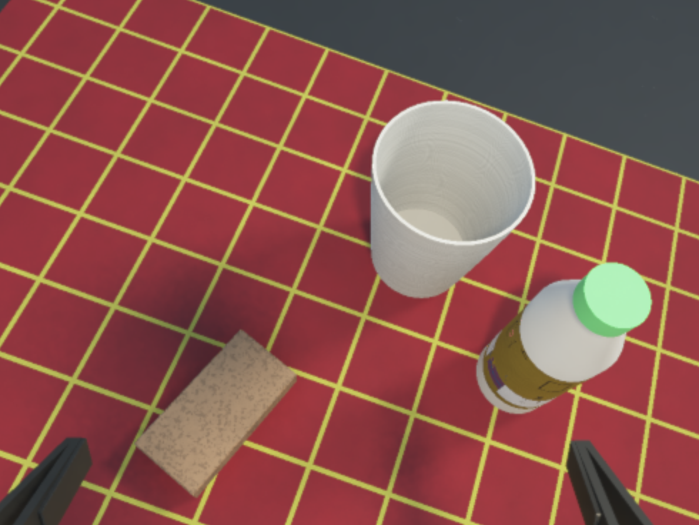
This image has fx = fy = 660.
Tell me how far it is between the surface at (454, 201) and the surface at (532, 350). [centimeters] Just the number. 13.7
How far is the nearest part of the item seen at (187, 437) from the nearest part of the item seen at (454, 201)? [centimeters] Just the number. 8.1
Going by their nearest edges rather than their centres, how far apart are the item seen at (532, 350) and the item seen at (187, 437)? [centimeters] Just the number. 11.1
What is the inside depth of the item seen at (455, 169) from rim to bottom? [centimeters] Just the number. 10.3
